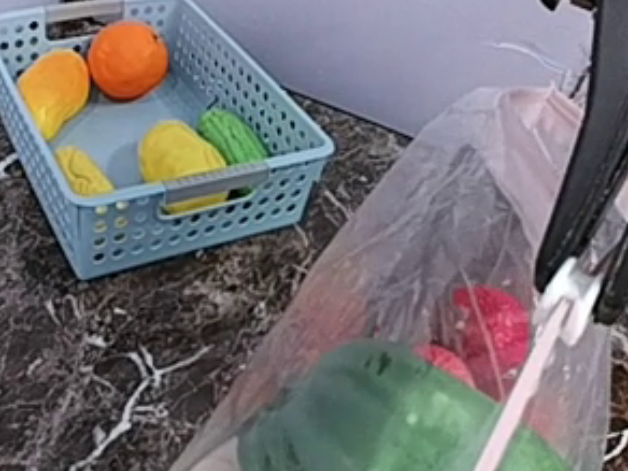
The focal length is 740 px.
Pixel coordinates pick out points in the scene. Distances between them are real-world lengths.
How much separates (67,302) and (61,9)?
30.8cm

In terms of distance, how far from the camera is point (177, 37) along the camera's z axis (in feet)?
2.361

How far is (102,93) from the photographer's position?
687mm

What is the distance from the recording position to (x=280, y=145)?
609 mm

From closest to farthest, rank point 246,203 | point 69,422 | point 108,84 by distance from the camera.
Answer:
point 69,422 < point 246,203 < point 108,84

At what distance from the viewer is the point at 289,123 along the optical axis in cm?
59.7

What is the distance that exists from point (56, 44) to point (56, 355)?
34.4 cm

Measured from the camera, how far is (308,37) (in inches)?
32.00

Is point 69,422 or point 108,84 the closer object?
point 69,422

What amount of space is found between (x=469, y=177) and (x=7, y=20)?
54.8cm

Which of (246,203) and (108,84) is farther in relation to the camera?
(108,84)

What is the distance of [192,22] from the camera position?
69.4 centimetres

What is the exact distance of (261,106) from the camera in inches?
24.59

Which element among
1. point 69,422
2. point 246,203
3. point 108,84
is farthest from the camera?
point 108,84

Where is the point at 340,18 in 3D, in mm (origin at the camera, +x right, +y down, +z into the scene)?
(28, -238, 785)

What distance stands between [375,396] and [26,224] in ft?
1.479

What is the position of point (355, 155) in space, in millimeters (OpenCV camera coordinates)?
(40, -77, 709)

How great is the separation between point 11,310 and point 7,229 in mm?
86

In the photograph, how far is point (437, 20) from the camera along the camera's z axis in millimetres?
747

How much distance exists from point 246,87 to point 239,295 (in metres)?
0.201

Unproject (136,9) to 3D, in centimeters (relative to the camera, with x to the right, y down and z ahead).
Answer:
(-17.5, -22.4, 69.4)

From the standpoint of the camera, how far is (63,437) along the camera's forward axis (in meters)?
0.414
